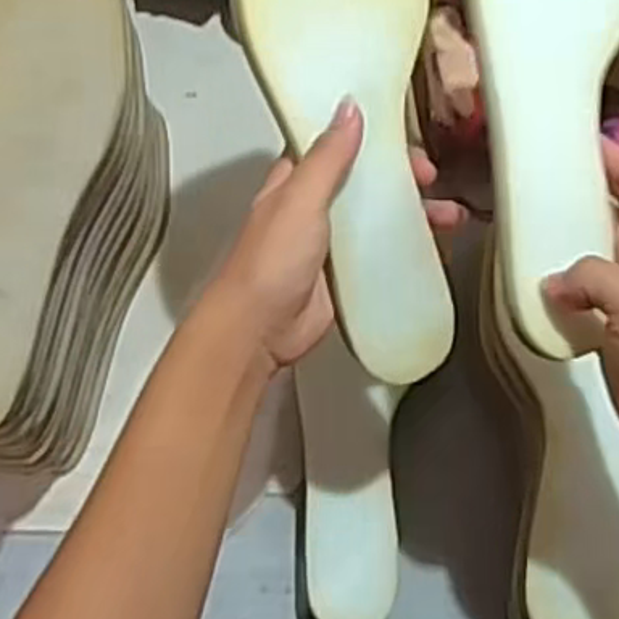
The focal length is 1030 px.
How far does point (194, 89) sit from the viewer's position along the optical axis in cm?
69.1

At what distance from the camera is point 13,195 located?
48.0cm

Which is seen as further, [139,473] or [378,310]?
[378,310]

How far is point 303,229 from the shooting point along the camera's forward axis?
1.372ft

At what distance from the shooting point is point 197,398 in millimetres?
409

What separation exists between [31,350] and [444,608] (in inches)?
10.83

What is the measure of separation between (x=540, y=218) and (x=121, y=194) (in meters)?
0.241

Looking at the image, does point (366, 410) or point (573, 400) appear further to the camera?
point (366, 410)

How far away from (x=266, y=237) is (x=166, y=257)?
0.862ft

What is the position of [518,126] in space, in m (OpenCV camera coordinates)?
(0.085, -0.074, 0.411)

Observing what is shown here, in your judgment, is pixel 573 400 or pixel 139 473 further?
pixel 573 400

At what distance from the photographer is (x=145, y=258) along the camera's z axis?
0.636 metres

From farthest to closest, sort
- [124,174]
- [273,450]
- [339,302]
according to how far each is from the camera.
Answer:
[273,450] → [124,174] → [339,302]

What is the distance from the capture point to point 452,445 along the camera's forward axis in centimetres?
60.5

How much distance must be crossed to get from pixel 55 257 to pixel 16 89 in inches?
3.53

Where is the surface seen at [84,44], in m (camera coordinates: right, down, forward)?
(-0.110, -0.130, 0.506)

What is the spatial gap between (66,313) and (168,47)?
9.71 inches

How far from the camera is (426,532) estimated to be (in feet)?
1.965

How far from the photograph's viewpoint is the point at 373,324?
45.8 centimetres

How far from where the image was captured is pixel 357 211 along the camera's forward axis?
44.6 centimetres

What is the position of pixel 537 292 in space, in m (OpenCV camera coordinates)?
(0.092, -0.007, 0.411)

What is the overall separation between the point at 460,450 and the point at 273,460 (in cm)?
10.9

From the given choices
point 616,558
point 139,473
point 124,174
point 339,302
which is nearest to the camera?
point 139,473
